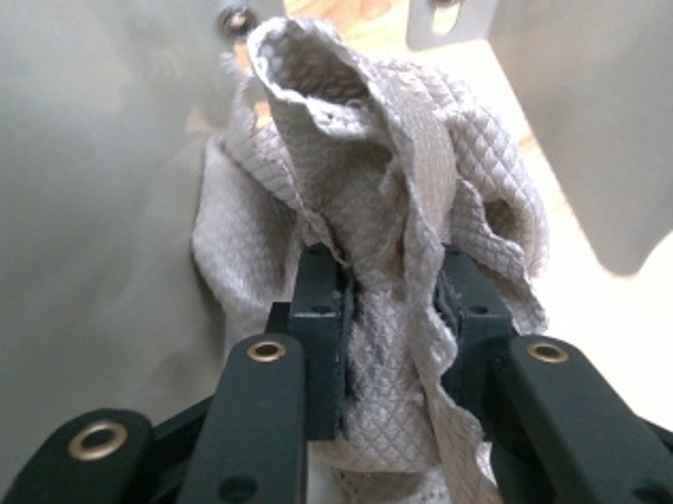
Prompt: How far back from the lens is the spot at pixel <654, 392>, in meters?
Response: about 0.110 m

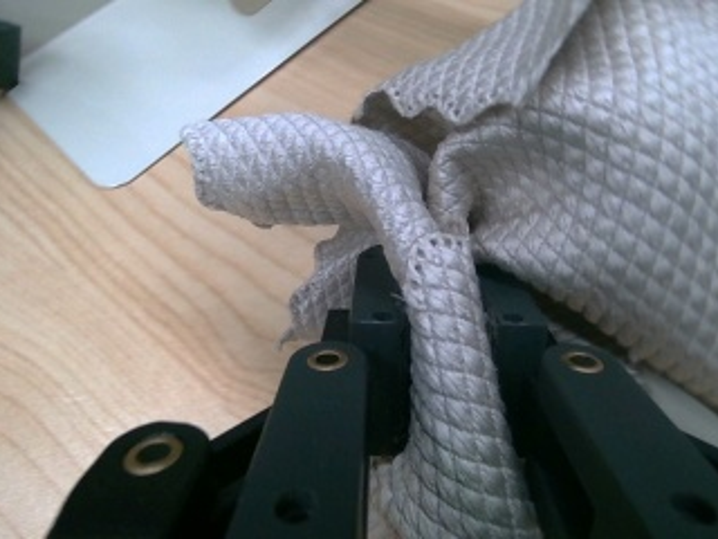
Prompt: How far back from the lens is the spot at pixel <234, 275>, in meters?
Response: about 0.139 m

